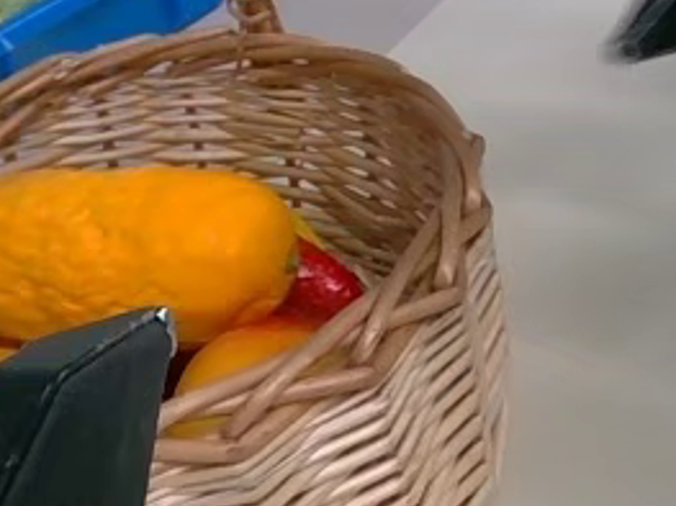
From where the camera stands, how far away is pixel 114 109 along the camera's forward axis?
36.4 cm

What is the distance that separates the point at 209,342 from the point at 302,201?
99mm

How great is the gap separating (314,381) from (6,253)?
0.383ft

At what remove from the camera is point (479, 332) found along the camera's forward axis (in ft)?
0.859

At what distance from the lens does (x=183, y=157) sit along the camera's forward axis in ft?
1.229

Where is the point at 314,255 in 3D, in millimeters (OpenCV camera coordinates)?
(-7, 1, 317)

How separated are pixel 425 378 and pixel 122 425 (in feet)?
0.511

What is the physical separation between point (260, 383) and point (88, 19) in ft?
1.345

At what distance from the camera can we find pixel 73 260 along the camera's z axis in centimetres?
28.3

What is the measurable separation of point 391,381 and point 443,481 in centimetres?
4.6

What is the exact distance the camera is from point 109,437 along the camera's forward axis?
85mm

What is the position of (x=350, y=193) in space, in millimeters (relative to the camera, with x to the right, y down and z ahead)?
(5, -20, 361)

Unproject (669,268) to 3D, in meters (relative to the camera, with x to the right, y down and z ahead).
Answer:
(0.121, 0.006, 0.363)

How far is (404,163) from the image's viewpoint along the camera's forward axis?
13.01 inches

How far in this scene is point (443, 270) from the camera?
23.4 cm

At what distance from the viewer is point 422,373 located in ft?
0.780

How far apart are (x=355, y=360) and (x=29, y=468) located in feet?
0.500

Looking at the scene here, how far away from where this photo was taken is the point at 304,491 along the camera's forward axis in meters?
0.229
